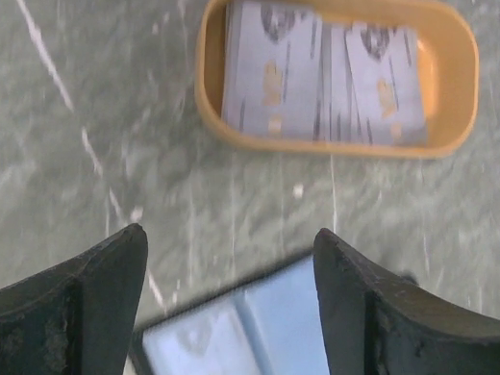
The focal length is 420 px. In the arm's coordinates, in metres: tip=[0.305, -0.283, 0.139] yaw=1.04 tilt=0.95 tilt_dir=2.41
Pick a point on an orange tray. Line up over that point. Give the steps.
Orange tray: at (344, 5)
Spot straight below the gripper: (185, 217)
Error right in the image: about 0.101 m
Error up in the image: about 0.144 m
Image right, in the arm's axes = (cos(yaw), sin(yaw)) = (cos(1.04), sin(1.04)) = (0.506, 0.862)
Image up, in the arm's axes = (-sin(yaw), cos(yaw)) = (-0.862, 0.506)
Move = error right * image right + error up * image up = 0.101 * (0.506, 0.862) + 0.144 * (-0.862, 0.506) = (-0.073, 0.160) m
Target = tip + move = (0.305, -0.283) + (-0.073, 0.160) = (0.232, -0.123) m
Length of the move = sqrt((-0.073)^2 + 0.160^2) = 0.176 m
Lined up to begin with (within 0.02 m)? 0.176 >= 0.02, so no
